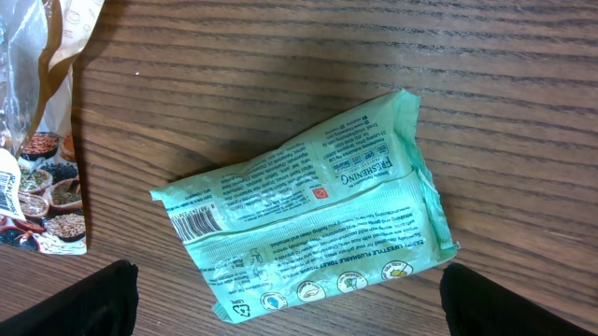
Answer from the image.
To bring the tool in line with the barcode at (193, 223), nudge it left.
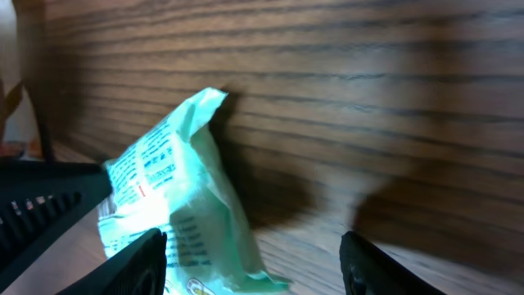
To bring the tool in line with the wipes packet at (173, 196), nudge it left.
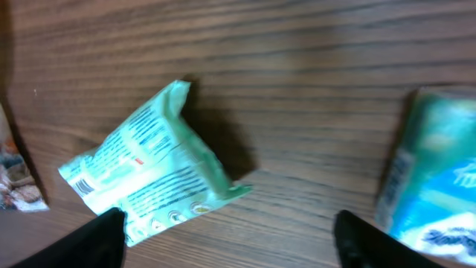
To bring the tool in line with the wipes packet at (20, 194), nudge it left.
